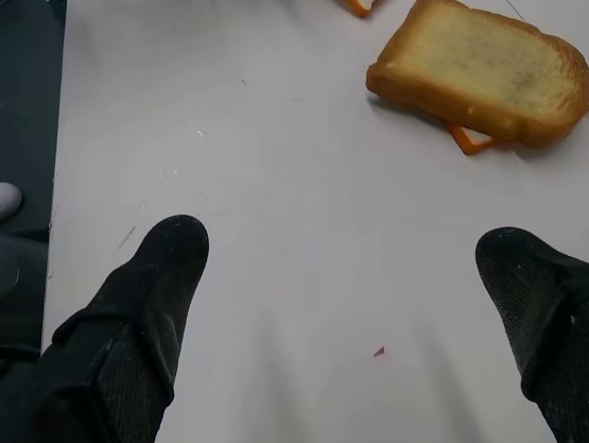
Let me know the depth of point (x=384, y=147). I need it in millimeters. 280
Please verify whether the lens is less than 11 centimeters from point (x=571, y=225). No
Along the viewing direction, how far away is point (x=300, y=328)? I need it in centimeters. 21
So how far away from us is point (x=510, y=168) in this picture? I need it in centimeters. 28
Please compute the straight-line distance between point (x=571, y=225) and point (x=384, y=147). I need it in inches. 5
